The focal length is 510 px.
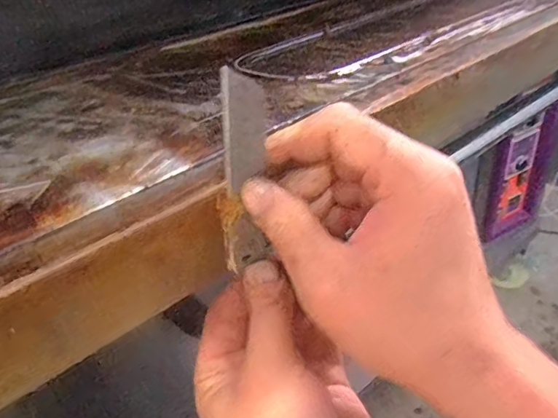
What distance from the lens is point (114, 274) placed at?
8.16 inches

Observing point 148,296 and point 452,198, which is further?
point 148,296

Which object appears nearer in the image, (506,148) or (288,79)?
(288,79)

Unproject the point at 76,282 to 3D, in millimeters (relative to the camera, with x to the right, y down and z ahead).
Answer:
(-78, 29, 198)

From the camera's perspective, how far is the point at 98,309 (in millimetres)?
210

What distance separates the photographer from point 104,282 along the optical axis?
0.676 ft

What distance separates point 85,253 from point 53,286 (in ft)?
0.054

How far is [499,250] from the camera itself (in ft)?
4.316

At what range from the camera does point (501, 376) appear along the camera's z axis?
20.5 cm

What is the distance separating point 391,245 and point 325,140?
52 mm

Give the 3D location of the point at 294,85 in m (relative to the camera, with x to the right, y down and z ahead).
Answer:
(0.010, -0.083, 0.342)

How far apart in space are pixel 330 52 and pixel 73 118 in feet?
0.682

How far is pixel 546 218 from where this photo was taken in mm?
1647

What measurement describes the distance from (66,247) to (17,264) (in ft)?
0.060

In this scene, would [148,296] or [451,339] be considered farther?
[148,296]

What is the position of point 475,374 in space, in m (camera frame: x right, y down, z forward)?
(0.079, 0.066, 0.204)

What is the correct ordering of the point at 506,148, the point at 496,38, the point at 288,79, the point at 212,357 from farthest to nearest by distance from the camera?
the point at 506,148 → the point at 496,38 → the point at 288,79 → the point at 212,357

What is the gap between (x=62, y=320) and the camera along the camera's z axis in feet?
0.655

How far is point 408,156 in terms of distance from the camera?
197mm

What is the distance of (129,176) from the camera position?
0.816 ft

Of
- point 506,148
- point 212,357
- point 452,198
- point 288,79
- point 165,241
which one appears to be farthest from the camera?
point 506,148

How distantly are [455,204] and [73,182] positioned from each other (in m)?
0.177

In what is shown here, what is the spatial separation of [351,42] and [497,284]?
1.097 m
